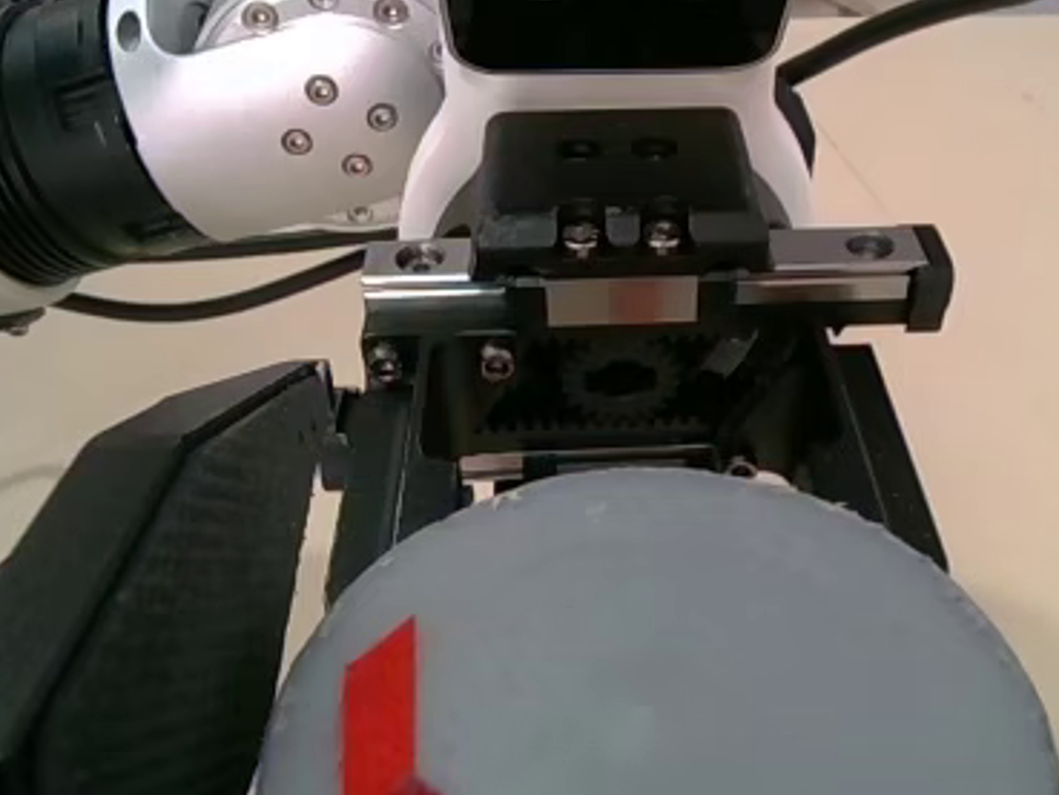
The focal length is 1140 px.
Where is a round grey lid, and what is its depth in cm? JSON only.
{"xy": [707, 730], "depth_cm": 6.6}
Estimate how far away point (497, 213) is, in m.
0.139
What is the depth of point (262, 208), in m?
0.227
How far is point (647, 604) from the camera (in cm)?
7.1
